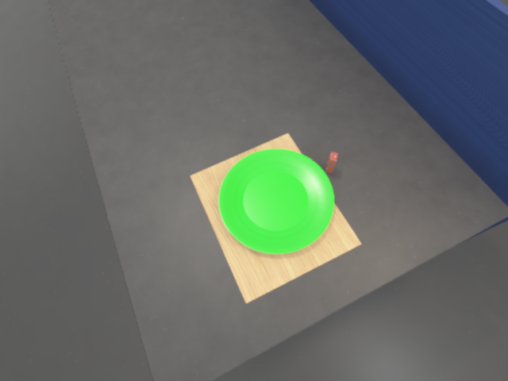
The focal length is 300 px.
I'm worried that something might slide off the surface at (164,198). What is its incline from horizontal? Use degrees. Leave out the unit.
0
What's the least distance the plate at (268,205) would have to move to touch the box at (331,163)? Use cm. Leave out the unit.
1.0
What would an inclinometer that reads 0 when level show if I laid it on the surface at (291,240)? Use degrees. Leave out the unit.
15
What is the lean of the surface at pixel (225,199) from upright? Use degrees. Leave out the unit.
75
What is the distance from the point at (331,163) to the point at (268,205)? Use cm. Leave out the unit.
17.4
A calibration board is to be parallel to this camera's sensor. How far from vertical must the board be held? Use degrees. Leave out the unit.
64
